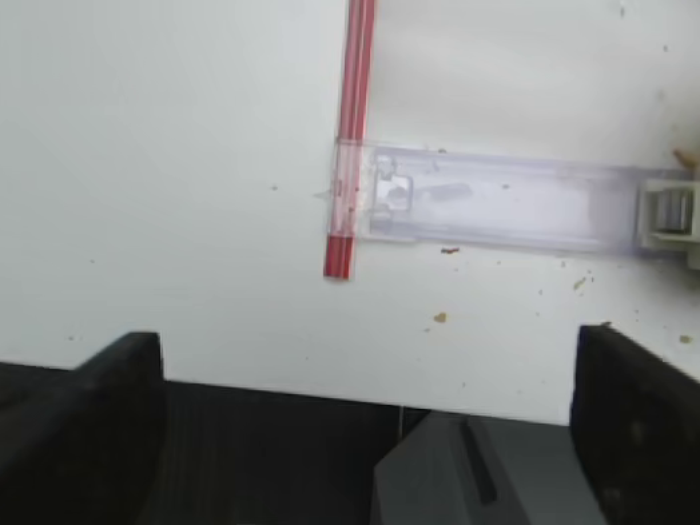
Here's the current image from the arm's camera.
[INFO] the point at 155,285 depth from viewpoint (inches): 10.6
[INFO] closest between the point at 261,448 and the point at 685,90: point at 685,90
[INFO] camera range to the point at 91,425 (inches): 3.7
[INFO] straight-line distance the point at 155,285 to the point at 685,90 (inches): 8.8
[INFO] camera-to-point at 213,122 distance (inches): 10.4
